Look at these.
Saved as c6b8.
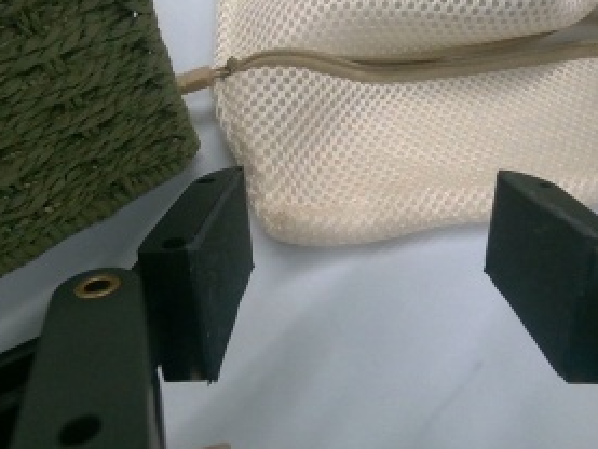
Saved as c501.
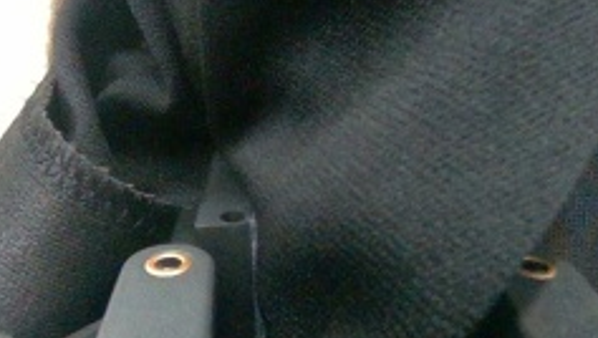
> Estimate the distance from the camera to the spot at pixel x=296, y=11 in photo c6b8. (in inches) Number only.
7.1
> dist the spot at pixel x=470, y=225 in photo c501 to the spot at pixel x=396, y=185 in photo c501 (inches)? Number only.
0.4
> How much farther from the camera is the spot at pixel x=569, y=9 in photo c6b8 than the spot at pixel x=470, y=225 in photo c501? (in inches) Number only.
4.4
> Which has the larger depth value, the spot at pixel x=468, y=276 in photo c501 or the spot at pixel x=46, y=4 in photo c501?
spot at pixel x=46, y=4 in photo c501
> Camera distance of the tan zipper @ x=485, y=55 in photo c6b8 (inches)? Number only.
7.8
